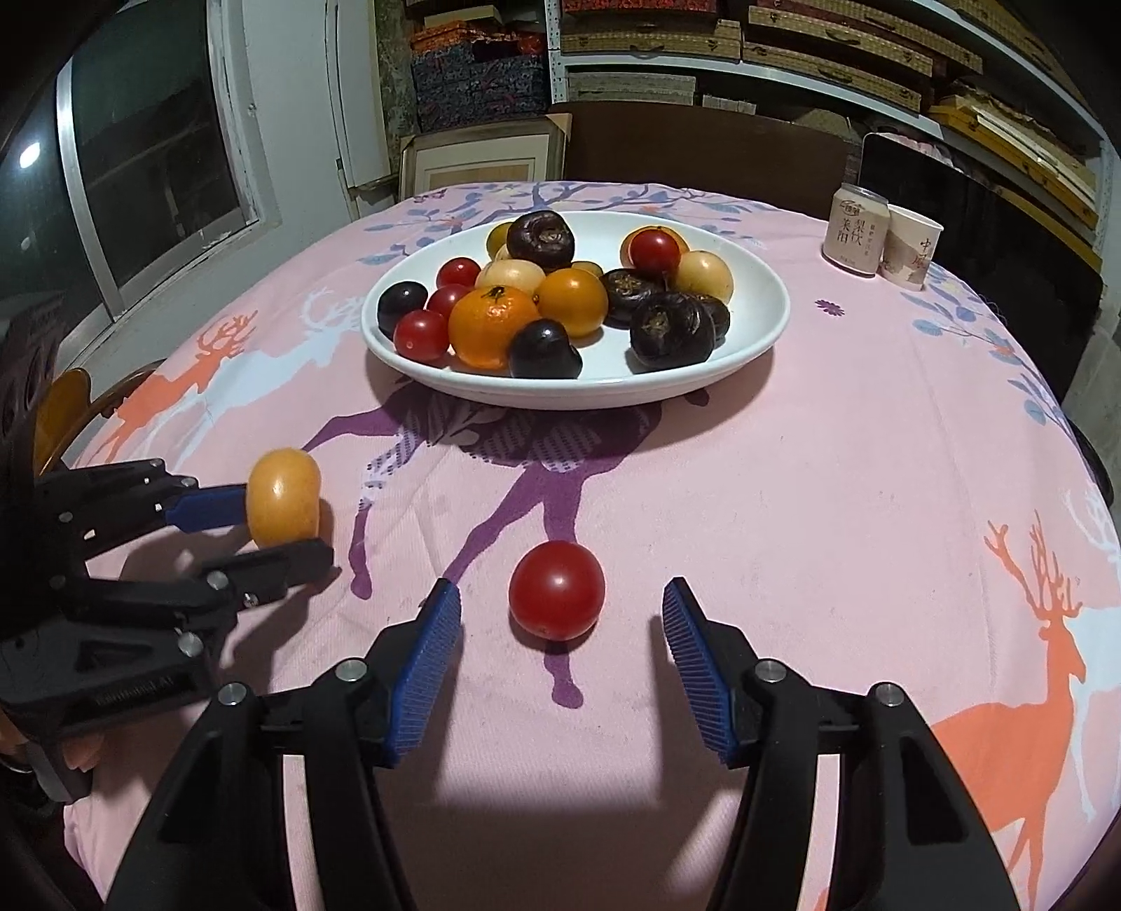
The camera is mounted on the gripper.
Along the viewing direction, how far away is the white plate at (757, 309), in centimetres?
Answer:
About 22.3 cm.
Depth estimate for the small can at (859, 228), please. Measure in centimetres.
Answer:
About 29.9 cm.
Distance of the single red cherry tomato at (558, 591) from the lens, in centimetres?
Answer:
About 12.1 cm.
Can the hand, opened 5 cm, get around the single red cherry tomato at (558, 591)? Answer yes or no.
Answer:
Yes.
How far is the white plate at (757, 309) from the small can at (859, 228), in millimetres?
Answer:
About 243 mm.
